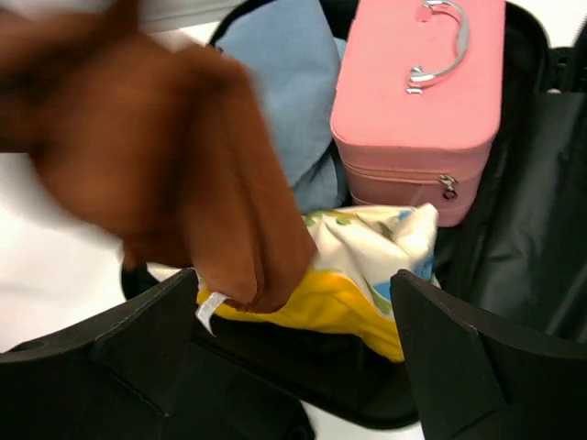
Tell which is farther away: the spot at pixel (x=113, y=187) or the spot at pixel (x=33, y=348). the spot at pixel (x=113, y=187)
Point to the brown towel, then give the depth in inches. (x=183, y=156), 6.8 inches
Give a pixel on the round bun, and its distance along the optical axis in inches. I can't find the round bun in this picture.
What's the distance from my viewpoint to the spot at pixel (x=62, y=231), in inches? 24.4 inches
